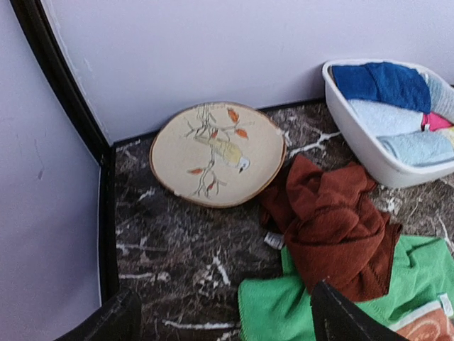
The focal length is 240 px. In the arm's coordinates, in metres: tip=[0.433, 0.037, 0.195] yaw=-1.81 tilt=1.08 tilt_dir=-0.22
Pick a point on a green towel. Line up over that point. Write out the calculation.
Green towel: at (274, 305)
Where the gripper would land: (234, 320)
Gap right in the image ≈ 0.043 m
Gap up in the image ≈ 0.013 m
Image right, in the arm's axes = (cos(yaw), sin(yaw)) = (cos(-1.81), sin(-1.81)) = (-0.237, -0.972)
Image up, in the arm's axes = (-sin(yaw), cos(yaw)) = (0.972, -0.237)
Move = gap right × image right + gap up × image up = 0.043 × (-0.237, -0.972) + 0.013 × (0.972, -0.237) = (0.002, -0.045) m
Goal = tip + move = (0.433, 0.037) + (0.002, -0.045) = (0.435, -0.008) m
Length of the move = √(0.002² + (-0.045)²) = 0.045 m
Already lined up (within 0.02 m)? 0.045 ≥ 0.02, so no
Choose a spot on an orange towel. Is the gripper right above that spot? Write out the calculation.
Orange towel: at (341, 241)
Where the gripper would land: (234, 320)
Gap right in the image ≈ 0.103 m
Gap up in the image ≈ 0.058 m
Image right, in the arm's axes = (cos(yaw), sin(yaw)) = (cos(-1.81), sin(-1.81)) = (-0.237, -0.972)
Image up, in the arm's axes = (-sin(yaw), cos(yaw)) = (0.972, -0.237)
Move = gap right × image right + gap up × image up = 0.103 × (-0.237, -0.972) + 0.058 × (0.972, -0.237) = (0.032, -0.114) m
Goal = tip + move = (0.433, 0.037) + (0.032, -0.114) = (0.465, -0.077) m
Length of the move = √(0.032² + (-0.114)²) = 0.118 m
Lined up (within 0.02 m)? 0.118 ≥ 0.02, so no
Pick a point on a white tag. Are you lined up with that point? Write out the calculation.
White tag: at (274, 239)
Where the gripper would land: (234, 320)
Gap right in the image ≈ 0.052 m
Gap up in the image ≈ 0.094 m
Image right, in the arm's axes = (cos(yaw), sin(yaw)) = (cos(-1.81), sin(-1.81)) = (-0.237, -0.972)
Image up, in the arm's axes = (-sin(yaw), cos(yaw)) = (0.972, -0.237)
Move = gap right × image right + gap up × image up = 0.052 × (-0.237, -0.972) + 0.094 × (0.972, -0.237) = (0.079, -0.073) m
Goal = tip + move = (0.433, 0.037) + (0.079, -0.073) = (0.512, -0.036) m
Length of the move = √(0.079² + (-0.073)²) = 0.108 m
Lined up (within 0.02 m)? 0.108 ≥ 0.02, so no
